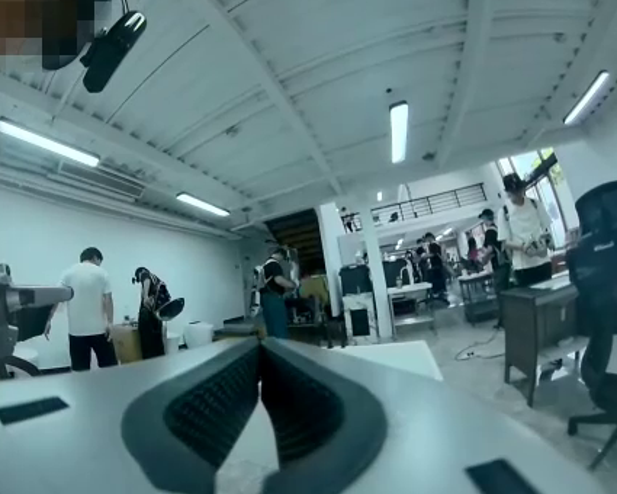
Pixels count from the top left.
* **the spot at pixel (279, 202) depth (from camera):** 461 cm
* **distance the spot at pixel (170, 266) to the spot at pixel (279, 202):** 267 cm
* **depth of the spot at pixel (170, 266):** 386 cm
